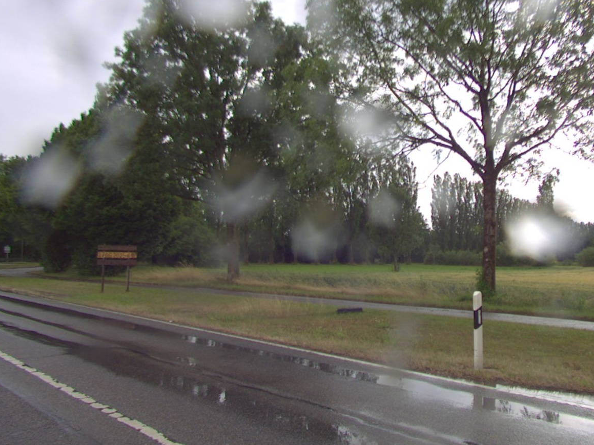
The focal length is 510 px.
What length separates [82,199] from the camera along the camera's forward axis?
32100mm

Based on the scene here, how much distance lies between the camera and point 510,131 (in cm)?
1803

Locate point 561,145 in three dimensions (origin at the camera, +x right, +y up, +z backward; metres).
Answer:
(9.19, 2.60, -16.86)

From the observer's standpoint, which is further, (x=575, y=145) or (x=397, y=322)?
(x=575, y=145)

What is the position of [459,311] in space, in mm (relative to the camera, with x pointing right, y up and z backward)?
(5131, -2715, -15588)

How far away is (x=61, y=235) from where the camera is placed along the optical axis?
130 feet

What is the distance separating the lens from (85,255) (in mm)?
34424

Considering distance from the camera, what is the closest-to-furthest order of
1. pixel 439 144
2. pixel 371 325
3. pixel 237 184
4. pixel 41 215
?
1. pixel 371 325
2. pixel 439 144
3. pixel 237 184
4. pixel 41 215

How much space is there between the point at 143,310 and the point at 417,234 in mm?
50104

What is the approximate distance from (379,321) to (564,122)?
8656 millimetres

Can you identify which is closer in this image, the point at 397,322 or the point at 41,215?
the point at 397,322

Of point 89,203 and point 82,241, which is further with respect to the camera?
point 82,241

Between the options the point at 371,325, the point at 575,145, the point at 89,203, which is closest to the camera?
the point at 371,325

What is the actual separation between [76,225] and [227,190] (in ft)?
38.9

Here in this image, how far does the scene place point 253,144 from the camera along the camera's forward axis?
22843 millimetres

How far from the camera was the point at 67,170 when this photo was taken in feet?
112

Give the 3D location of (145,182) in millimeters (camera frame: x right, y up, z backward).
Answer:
(-8111, 2114, -29041)

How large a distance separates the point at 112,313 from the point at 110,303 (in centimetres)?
324

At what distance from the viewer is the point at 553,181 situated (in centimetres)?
2019

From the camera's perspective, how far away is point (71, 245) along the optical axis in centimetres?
3666

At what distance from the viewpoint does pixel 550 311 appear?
1435cm

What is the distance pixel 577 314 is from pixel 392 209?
49.5m

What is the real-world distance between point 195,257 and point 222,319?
196ft
